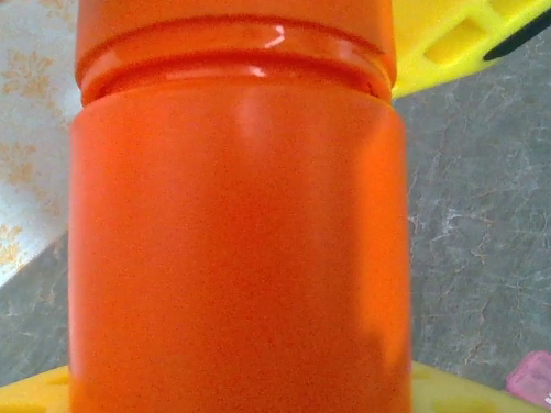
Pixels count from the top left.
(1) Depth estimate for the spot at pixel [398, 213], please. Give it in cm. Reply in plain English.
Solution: The distance from the camera to the spot at pixel [398, 213] is 6.2 cm.
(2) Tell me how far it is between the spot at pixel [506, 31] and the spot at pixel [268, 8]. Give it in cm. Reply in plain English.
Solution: From the spot at pixel [506, 31] to the spot at pixel [268, 8] it is 5.4 cm.
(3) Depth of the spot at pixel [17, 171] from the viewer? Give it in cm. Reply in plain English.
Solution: The camera is separated from the spot at pixel [17, 171] by 44.8 cm.
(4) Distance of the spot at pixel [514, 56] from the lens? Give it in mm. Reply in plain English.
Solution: From where the picture was taken, the spot at pixel [514, 56] is about 445 mm away.
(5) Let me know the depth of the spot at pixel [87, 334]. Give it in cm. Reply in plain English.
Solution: The camera sees the spot at pixel [87, 334] at a depth of 5.6 cm.
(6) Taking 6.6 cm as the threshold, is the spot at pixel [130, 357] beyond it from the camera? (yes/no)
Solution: No.
